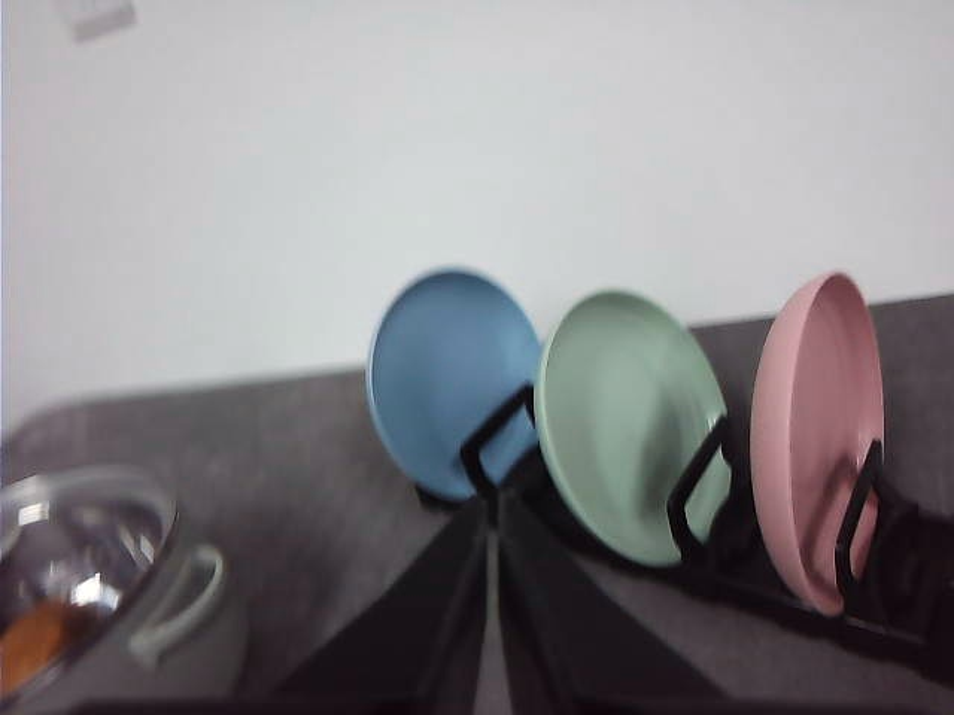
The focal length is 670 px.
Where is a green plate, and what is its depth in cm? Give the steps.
Location: (628, 426)
Opposite edges: (606, 292), (661, 568)
Apparent span = sqrt((661 - 606)^2 + (568 - 292)^2) = 281 px
Real span ≈ 19.6 cm
Depth = focal length * real span / apparent span = 670 * 19.6 / 281 = 46.7 cm
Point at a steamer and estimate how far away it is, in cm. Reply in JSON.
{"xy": [105, 590], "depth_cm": 52.2}
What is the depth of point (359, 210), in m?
0.804
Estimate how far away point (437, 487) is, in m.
0.542
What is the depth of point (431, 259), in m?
0.815
